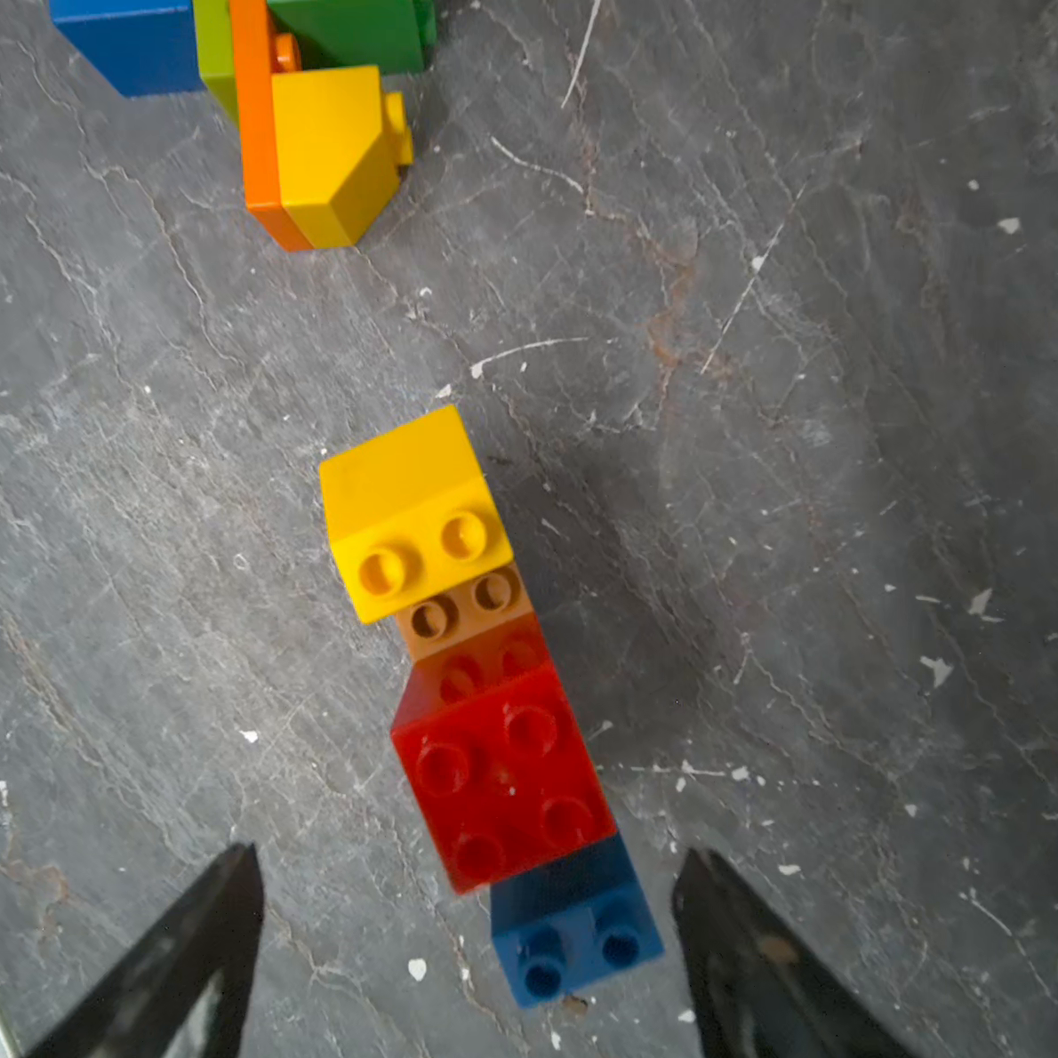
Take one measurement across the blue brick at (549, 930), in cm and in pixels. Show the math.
True size ~ 3.0 cm
Edge pixels: (496, 952), (643, 893)
Size in the image = sqrt((643 - 496)**2 + (952 - 893)**2) = 158 px
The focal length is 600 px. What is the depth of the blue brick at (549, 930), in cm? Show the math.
Depth = focal length * true size / size in the image = 600 * 3.0 / 158 = 11.4 cm
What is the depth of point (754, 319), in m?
0.193
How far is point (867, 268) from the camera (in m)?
0.190
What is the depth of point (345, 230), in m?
0.181
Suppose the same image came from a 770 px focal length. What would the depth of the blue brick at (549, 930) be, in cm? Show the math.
Depth = focal length * true size / size in the image = 770 * 3.0 / 158 = 14.6 cm
